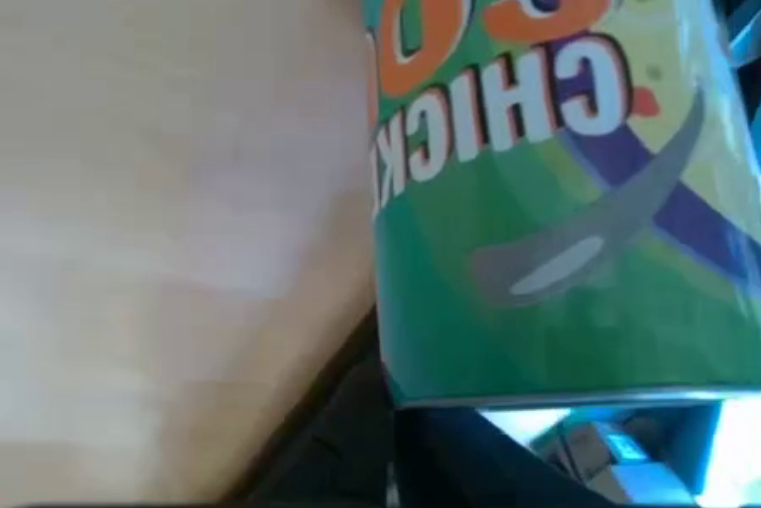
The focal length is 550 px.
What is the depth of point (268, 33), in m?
0.121
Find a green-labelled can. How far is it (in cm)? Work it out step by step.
Position in the image: (564, 202)
Endpoints: (375, 206), (760, 187)
Span in the image = √((760 − 375)² + (206 − 187)²) = 385 px
Physical span ≈ 5.2 cm
Depth = focal length × physical span ÷ span in the image = 550 × 5.2 ÷ 385 = 7.4 cm
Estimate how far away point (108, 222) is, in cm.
14.6
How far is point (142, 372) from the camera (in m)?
0.195
